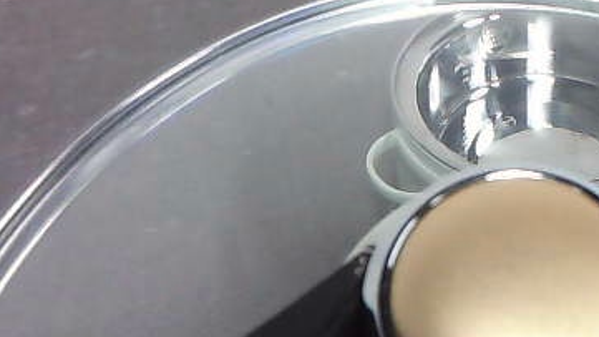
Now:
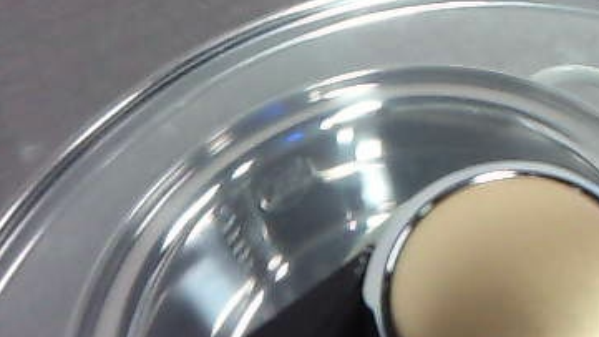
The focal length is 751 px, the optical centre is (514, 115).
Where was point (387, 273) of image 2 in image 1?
moved
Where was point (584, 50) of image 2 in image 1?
out of view
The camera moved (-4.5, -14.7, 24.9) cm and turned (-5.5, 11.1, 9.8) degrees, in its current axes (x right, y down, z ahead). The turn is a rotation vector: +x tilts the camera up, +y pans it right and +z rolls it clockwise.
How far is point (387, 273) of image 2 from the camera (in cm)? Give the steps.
In image 1: it moved, so can't triangulate
Estimated depth ~ 10.1 cm
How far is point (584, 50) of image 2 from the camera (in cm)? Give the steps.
In image 1: out of view, so can't triangulate
Estimated depth ~ 52.6 cm
